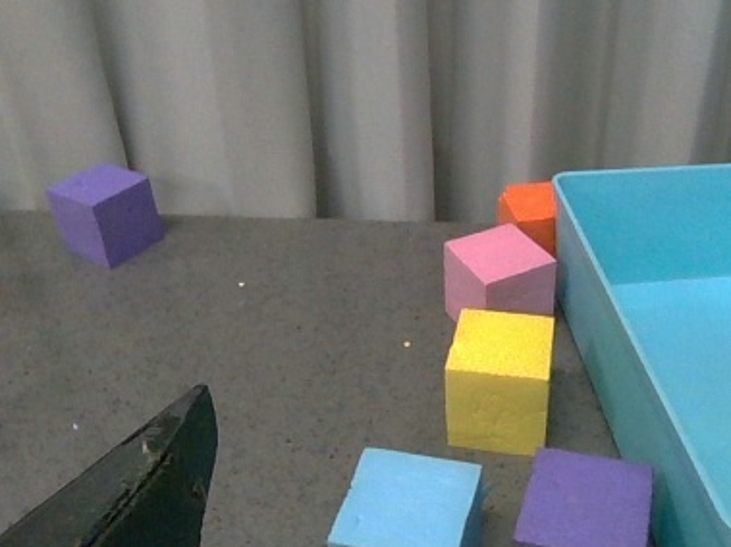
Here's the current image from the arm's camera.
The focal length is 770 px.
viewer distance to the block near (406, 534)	34.9 centimeters
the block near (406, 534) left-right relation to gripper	left
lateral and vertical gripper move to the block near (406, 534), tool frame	left: 3.0 centimeters, down: 22.4 centimeters
